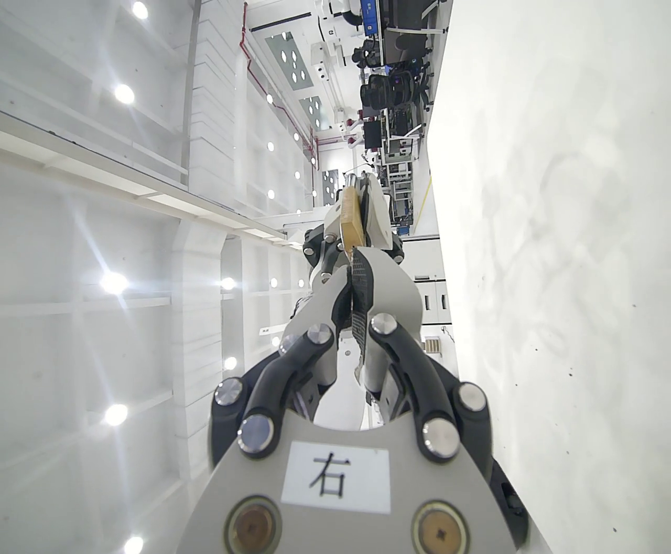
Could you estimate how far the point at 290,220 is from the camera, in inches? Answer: 217.0
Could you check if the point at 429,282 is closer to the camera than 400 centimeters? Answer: yes
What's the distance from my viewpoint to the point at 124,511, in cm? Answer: 258.4
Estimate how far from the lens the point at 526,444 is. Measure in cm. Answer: 23.5
